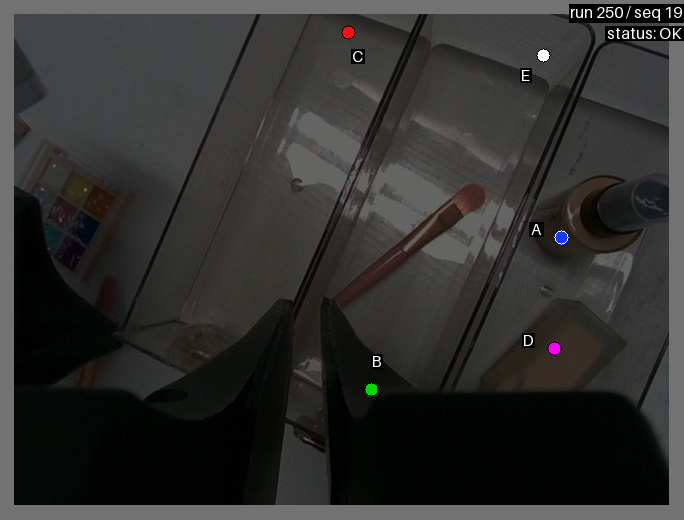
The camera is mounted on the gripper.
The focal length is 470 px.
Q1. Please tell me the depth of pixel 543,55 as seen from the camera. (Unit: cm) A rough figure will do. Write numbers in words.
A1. twenty-five centimetres

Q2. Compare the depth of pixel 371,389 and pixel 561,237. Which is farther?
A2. pixel 561,237

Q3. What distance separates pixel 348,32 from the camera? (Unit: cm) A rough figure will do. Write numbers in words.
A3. twenty-nine centimetres

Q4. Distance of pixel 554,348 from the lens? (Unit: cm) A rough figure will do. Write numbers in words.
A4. twenty-four centimetres

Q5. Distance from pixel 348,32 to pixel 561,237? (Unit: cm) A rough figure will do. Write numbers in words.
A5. eighteen centimetres

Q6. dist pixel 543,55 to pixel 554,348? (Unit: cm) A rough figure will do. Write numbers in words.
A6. sixteen centimetres

